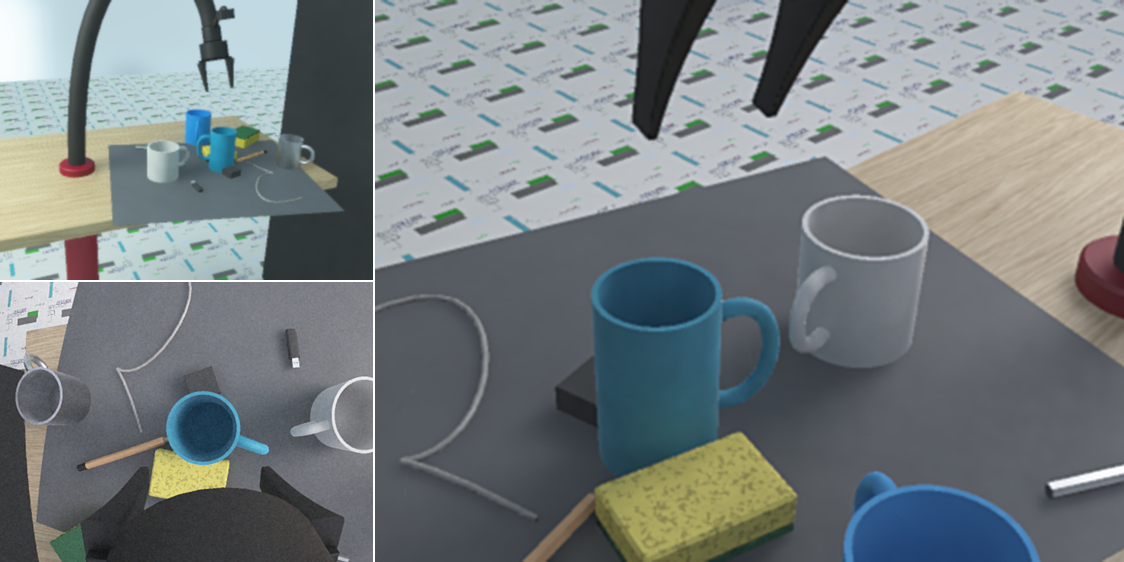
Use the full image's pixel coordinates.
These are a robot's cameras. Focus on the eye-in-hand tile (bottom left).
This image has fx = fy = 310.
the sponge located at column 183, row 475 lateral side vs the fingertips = left
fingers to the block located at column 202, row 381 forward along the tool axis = 20.6 cm
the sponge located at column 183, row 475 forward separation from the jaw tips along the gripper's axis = 17.1 cm
